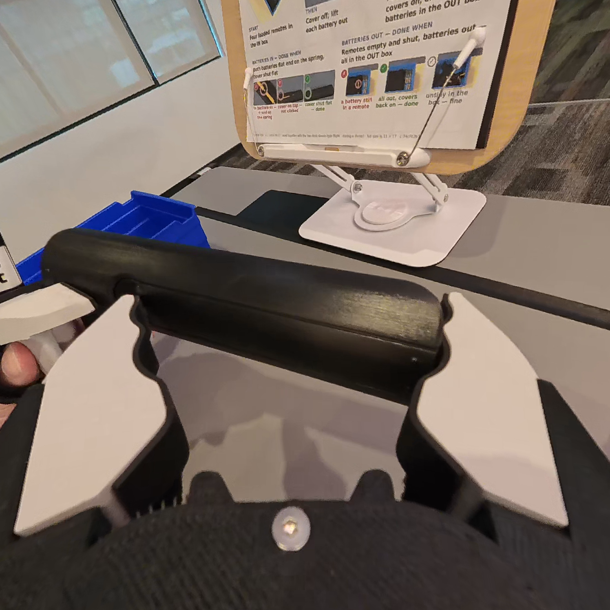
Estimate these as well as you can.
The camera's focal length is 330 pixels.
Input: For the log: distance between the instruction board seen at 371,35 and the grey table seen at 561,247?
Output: 11.0 in
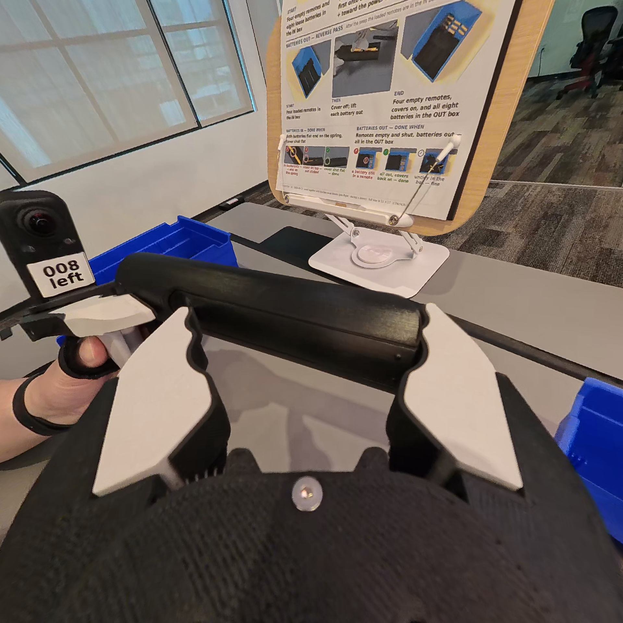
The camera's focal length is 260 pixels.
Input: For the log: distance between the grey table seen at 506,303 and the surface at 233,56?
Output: 143.2 in
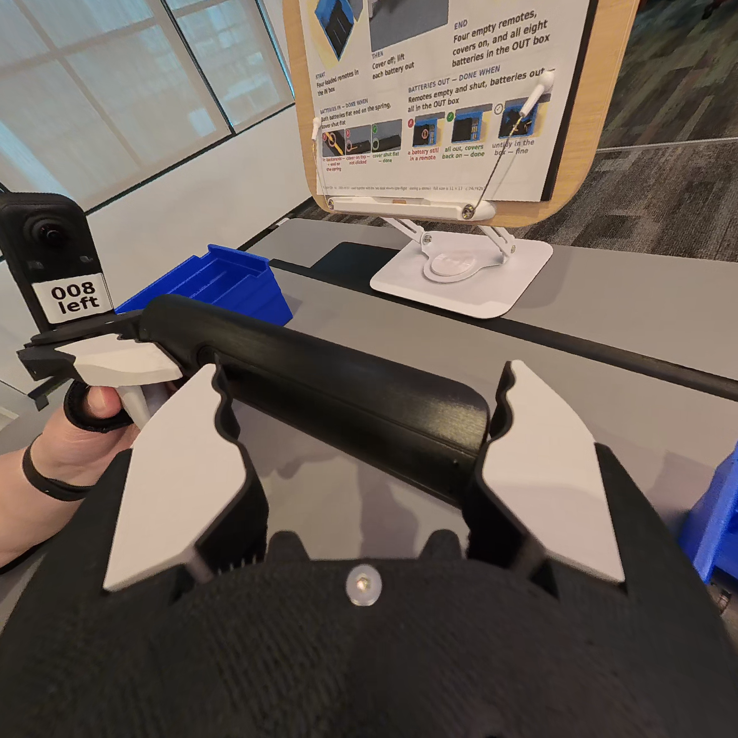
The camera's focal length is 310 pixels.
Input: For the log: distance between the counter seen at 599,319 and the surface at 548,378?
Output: 3.7 in
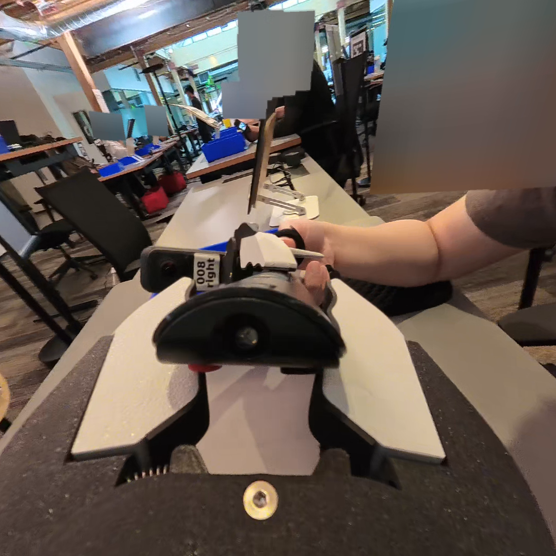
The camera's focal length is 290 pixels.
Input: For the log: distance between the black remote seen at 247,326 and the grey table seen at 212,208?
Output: 52.5 in
